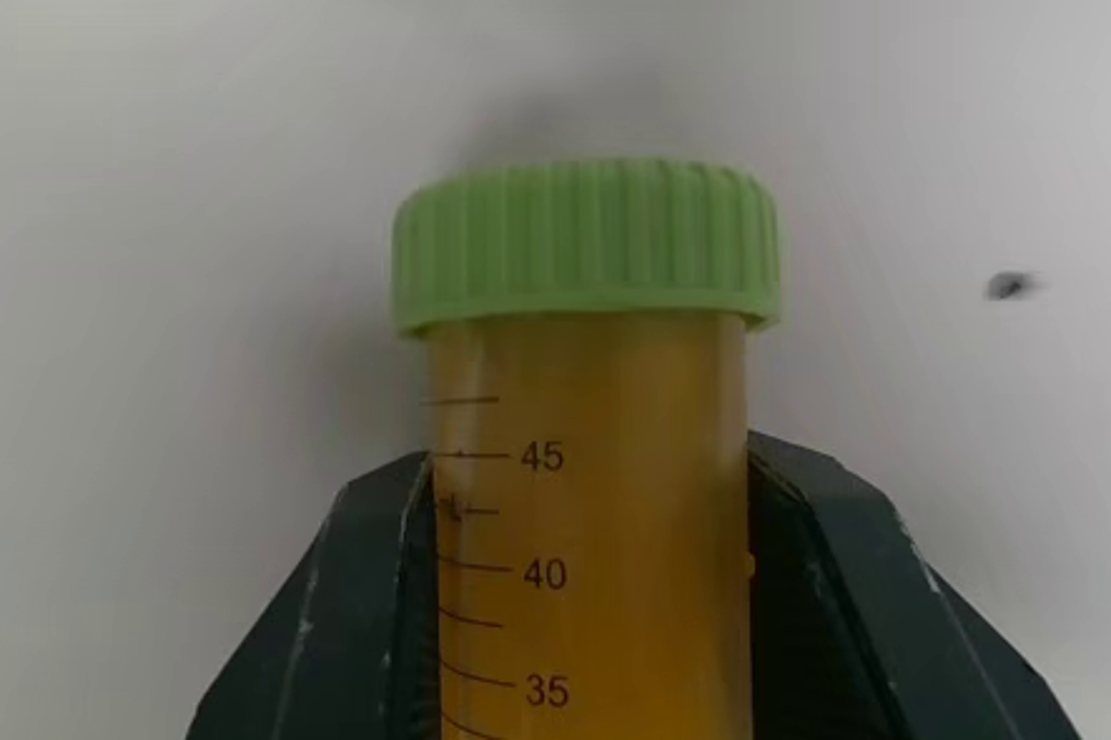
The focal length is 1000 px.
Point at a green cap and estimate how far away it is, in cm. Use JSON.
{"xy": [585, 242], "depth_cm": 7.9}
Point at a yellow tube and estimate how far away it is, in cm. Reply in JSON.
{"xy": [590, 630], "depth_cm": 8.0}
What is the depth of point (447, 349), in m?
0.088
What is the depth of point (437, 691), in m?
0.084
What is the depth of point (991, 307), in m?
0.104
